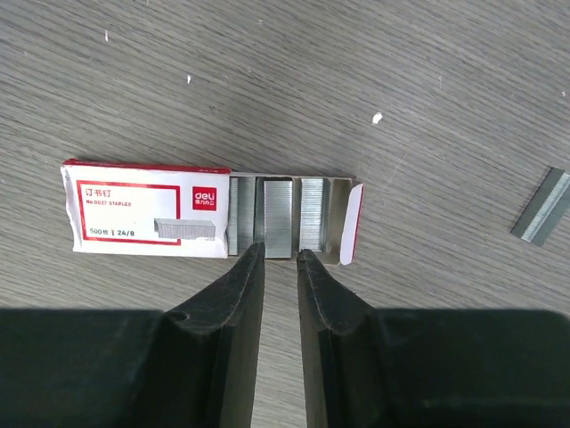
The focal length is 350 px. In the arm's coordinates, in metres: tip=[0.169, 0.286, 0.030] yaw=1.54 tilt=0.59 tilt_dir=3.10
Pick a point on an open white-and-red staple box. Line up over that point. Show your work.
Open white-and-red staple box: at (142, 209)
Going straight down, the gripper lands at: (280, 246)
Offset right in the picture: about -0.058 m
Offset up in the picture: about 0.019 m
Picture right, in the arm's axes = (cos(yaw), sin(yaw)) = (cos(1.54), sin(1.54)) = (0.031, 1.000)
Picture up, in the arm's axes = (-sin(yaw), cos(yaw)) = (-1.000, 0.031)
Move = offset right * picture right + offset up * picture up = -0.058 * (0.031, 1.000) + 0.019 * (-1.000, 0.031) = (-0.021, -0.057) m
New position = tip + move = (0.169, 0.286) + (-0.021, -0.057) = (0.148, 0.229) m
Distance to move = sqrt((-0.021)^2 + (-0.057)^2) = 0.061 m
Lined up to begin with (within 0.02 m)? 0.061 >= 0.02, so no
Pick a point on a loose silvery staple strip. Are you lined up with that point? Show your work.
Loose silvery staple strip: at (543, 207)
Going straight down, the gripper lands at: (280, 246)
Offset right in the picture: about 0.127 m
Offset up in the picture: about 0.017 m
Picture right, in the arm's axes = (cos(yaw), sin(yaw)) = (cos(1.54), sin(1.54)) = (0.031, 1.000)
Picture up, in the arm's axes = (-sin(yaw), cos(yaw)) = (-1.000, 0.031)
Move = offset right * picture right + offset up * picture up = 0.127 * (0.031, 1.000) + 0.017 * (-1.000, 0.031) = (-0.013, 0.128) m
New position = tip + move = (0.169, 0.286) + (-0.013, 0.128) = (0.156, 0.414) m
Distance to move = sqrt((-0.013)^2 + 0.128^2) = 0.129 m
Lined up (within 0.02 m)? 0.129 >= 0.02, so no
